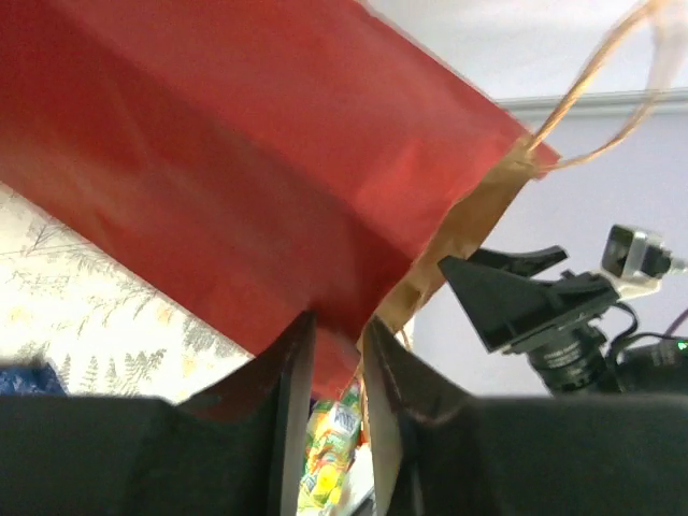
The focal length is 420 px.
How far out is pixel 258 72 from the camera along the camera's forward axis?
0.372ft

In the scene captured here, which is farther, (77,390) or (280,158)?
(77,390)

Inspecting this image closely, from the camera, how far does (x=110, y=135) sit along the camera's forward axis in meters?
0.129

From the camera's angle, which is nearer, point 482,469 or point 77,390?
point 482,469

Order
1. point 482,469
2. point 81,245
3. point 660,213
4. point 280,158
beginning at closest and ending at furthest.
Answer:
point 482,469 < point 280,158 < point 81,245 < point 660,213

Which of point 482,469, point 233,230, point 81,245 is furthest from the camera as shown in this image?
point 81,245

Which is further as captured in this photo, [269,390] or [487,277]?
[487,277]

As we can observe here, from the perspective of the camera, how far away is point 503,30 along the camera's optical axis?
0.462 metres

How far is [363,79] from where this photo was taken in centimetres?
12.0

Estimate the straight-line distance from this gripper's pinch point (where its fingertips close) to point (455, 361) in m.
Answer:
0.815

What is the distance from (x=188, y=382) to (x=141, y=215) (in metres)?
0.287

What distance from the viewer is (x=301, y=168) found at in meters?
0.109

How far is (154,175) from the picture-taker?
133mm

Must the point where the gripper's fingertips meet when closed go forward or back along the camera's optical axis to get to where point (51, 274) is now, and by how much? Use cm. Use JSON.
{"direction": "forward", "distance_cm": 13.3}

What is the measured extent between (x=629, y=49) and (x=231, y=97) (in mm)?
587

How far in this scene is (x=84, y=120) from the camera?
0.425 ft

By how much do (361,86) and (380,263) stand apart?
0.051 metres

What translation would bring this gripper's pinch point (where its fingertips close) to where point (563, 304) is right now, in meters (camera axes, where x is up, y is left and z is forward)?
(-0.011, -0.165, 0.159)

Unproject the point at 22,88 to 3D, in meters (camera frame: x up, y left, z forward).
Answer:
(0.056, 0.103, 0.131)

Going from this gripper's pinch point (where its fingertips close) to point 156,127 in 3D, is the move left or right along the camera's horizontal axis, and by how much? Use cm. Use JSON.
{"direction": "left", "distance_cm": 5.1}

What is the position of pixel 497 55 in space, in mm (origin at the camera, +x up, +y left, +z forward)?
(274, -197, 542)

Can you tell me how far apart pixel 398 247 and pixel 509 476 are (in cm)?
8.3

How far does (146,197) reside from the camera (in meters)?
0.142

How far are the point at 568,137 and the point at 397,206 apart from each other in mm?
777

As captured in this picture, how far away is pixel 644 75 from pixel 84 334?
2.496ft

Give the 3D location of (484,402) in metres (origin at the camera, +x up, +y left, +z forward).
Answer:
(-0.011, -0.011, 0.034)

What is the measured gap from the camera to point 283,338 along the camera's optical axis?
0.111 m
